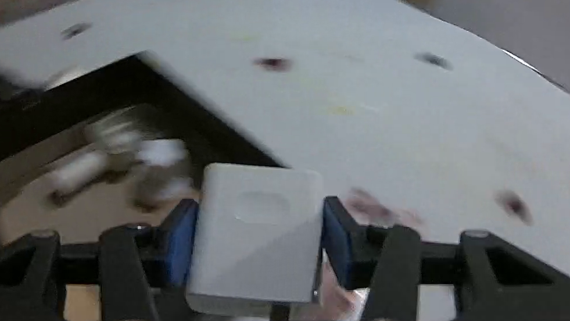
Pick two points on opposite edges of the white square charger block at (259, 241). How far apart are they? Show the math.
Real span ≈ 3.7 cm
Edge pixels: (194, 236), (321, 247)
Span in the image = √((321 - 194)² + (247 - 236)²) = 127 px
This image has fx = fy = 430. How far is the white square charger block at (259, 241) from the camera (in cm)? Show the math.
Distance from the camera = focal length × real span / span in the image = 430 × 3.7 / 127 = 12.5 cm
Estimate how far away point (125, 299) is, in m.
0.064
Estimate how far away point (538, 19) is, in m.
1.076
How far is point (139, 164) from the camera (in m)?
0.315
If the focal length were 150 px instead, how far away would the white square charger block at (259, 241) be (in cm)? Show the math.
Distance from the camera = focal length × real span / span in the image = 150 × 3.7 / 127 = 4.4 cm
